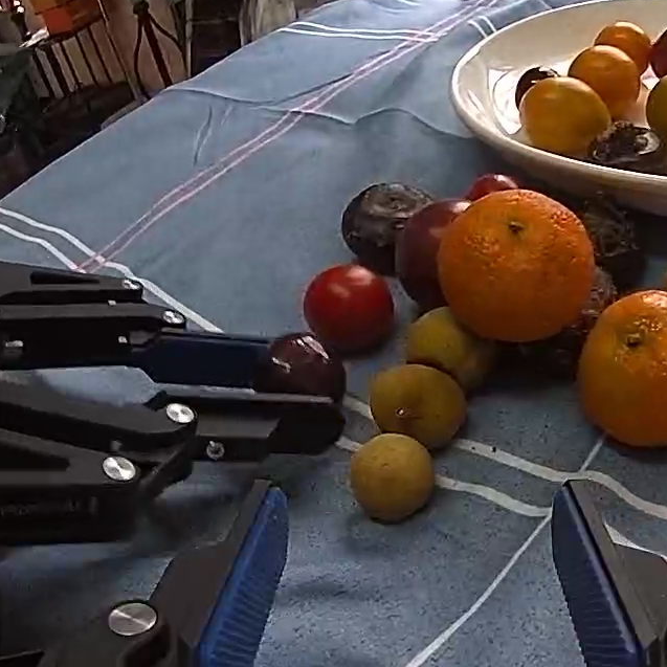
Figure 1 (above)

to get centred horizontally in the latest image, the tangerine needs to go left.
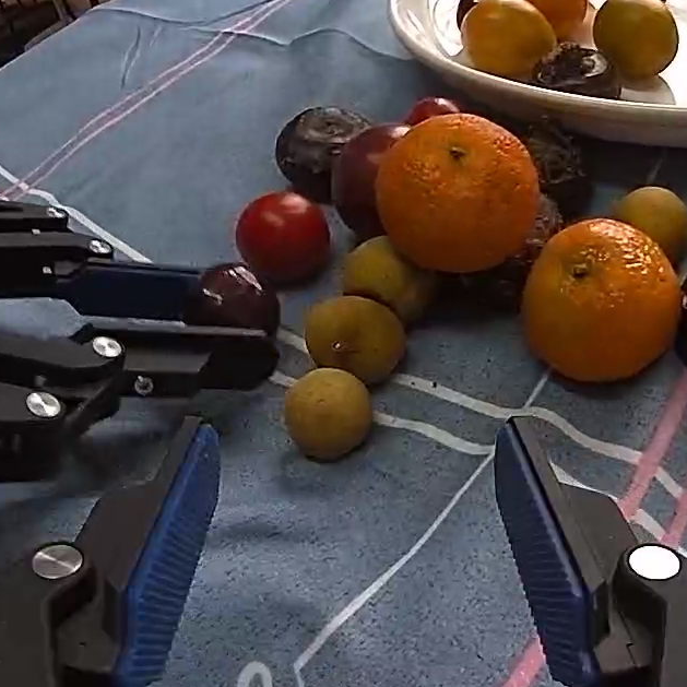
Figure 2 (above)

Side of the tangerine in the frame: right.
